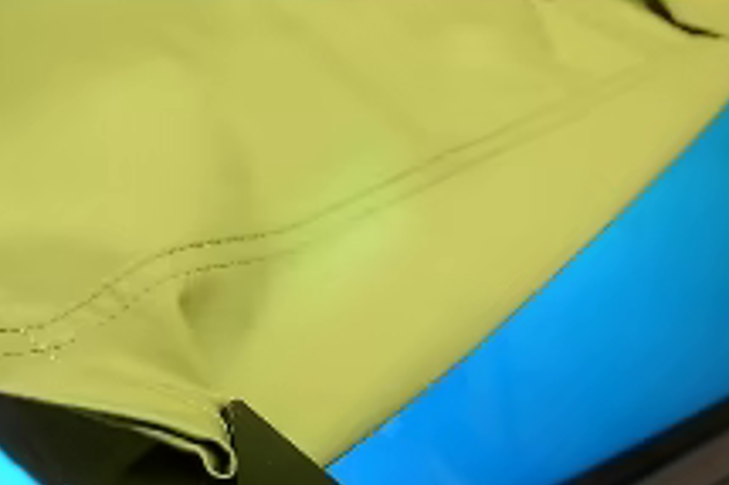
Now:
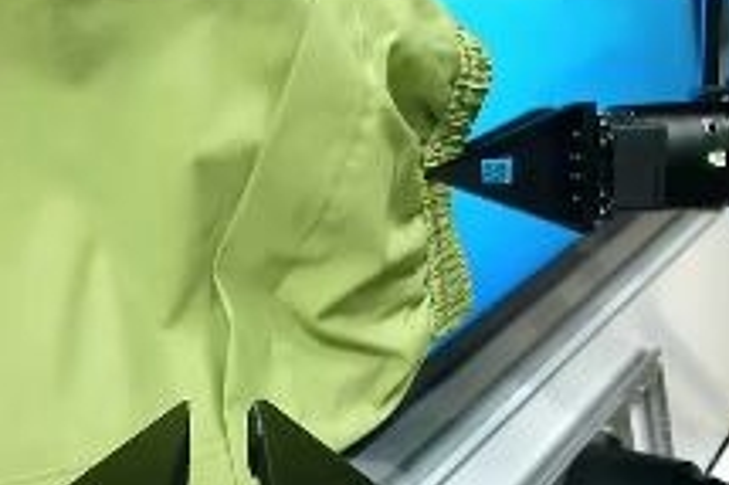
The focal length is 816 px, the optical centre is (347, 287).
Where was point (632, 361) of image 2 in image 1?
out of view
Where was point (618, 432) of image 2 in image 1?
out of view
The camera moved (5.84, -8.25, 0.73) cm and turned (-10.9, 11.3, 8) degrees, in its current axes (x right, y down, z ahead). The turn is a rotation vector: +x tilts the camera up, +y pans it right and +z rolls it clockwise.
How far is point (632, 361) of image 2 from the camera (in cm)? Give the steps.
In image 1: out of view, so can't triangulate
Depth by eye ≈ 55.3 cm
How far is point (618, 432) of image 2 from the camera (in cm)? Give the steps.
In image 1: out of view, so can't triangulate
Depth by eye ≈ 53.7 cm
